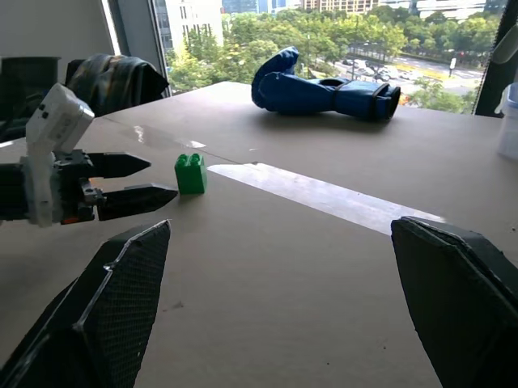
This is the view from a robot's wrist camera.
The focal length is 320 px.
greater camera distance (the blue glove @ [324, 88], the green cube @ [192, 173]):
blue glove
